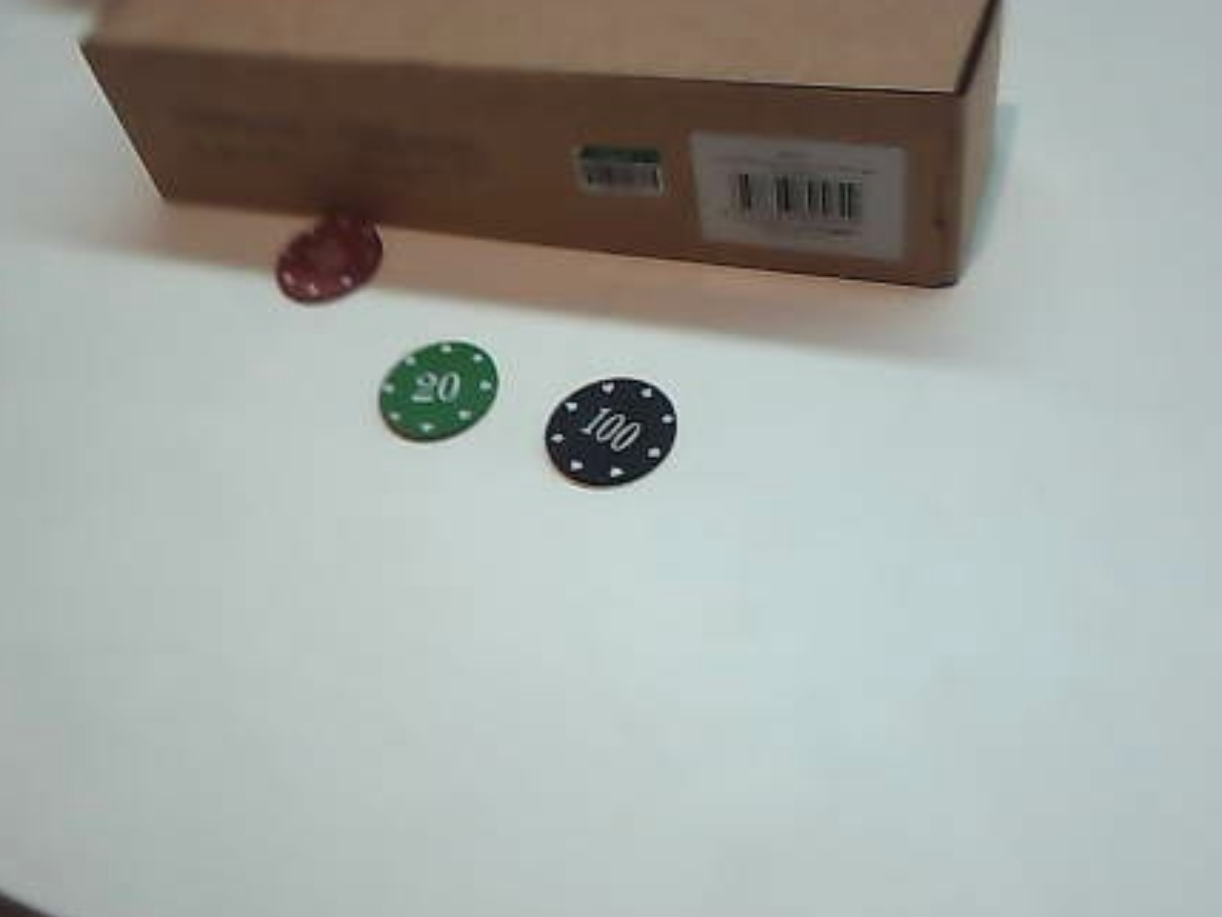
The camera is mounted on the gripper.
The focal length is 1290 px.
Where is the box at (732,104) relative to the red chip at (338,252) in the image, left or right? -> right
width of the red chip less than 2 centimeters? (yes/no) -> no
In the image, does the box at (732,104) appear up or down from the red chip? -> up
